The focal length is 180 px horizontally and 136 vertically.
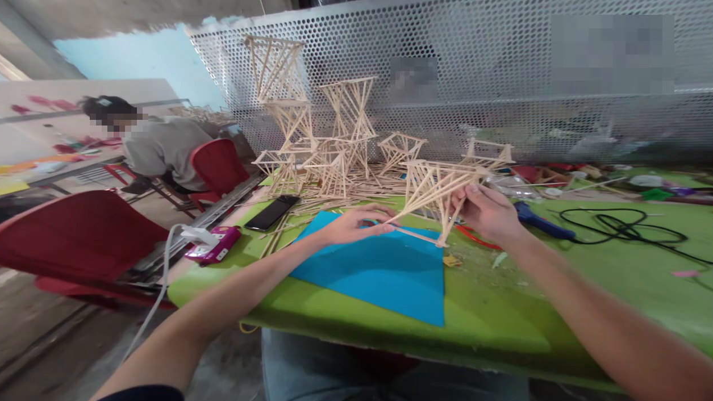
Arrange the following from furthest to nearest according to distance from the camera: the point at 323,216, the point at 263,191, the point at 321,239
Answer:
the point at 263,191
the point at 323,216
the point at 321,239

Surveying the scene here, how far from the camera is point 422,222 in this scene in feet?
1.438

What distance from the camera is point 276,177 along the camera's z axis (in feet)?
1.731

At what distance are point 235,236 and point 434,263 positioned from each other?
1.407ft

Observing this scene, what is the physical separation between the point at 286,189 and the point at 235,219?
0.179 meters

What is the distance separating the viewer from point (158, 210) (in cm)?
173.6

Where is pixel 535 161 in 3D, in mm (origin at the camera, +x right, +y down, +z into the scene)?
(614, -177, 657)

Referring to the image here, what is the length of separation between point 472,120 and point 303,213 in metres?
1.047

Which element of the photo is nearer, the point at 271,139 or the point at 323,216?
the point at 323,216

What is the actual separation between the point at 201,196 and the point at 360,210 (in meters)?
1.592

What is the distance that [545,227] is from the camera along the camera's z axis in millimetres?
399

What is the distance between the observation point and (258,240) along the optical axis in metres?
0.393

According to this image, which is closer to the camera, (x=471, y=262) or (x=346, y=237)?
(x=346, y=237)

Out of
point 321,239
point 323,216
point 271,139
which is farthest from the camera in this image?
point 271,139

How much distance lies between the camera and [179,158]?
105.6 cm

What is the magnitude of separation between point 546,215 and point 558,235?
85 millimetres

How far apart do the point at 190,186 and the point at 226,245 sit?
3.993 feet

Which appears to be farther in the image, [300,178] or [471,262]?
[300,178]

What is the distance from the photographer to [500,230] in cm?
26.2

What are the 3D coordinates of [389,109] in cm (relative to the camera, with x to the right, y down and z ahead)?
(19.0, -71.2, 107.4)

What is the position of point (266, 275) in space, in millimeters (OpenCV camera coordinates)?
(-139, 153, 266)

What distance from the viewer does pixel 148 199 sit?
181.6 cm

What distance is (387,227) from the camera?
11.77 inches
